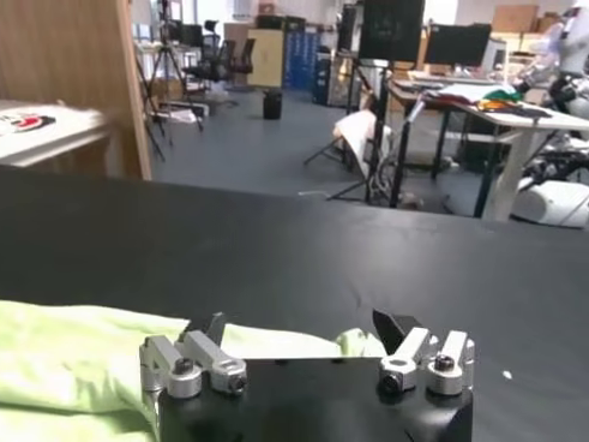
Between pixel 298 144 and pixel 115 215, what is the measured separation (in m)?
3.592

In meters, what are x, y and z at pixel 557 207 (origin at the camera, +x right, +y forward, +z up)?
(1.534, 2.342, 0.080)

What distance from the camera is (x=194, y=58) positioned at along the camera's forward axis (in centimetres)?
583.9

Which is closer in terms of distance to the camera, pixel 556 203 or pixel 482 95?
pixel 482 95

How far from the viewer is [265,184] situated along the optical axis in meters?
2.974

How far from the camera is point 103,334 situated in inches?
11.87

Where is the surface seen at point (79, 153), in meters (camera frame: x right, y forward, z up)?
(-0.666, 1.201, 0.210)

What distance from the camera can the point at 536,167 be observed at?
5.809ft

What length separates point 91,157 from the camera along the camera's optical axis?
1.220 metres

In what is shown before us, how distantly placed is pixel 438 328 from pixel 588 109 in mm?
2330

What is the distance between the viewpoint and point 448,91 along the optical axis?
69.04 inches

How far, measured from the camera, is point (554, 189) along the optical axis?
2401 millimetres

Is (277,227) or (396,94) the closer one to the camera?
(277,227)

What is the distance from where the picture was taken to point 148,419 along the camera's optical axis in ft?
0.807

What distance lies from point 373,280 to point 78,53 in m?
1.434

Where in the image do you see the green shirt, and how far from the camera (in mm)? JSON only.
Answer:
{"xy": [16, 347], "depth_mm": 288}

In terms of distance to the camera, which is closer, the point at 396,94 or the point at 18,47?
the point at 18,47

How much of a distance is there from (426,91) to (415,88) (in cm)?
27.1
